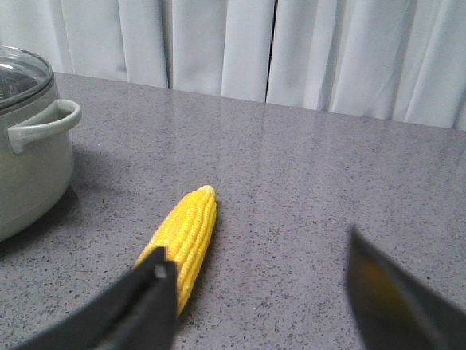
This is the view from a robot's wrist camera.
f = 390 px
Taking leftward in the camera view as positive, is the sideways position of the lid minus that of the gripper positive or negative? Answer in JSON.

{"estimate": "positive"}

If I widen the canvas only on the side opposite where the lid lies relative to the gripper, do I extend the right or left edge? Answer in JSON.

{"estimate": "right"}

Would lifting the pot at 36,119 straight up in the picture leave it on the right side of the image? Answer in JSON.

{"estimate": "no"}

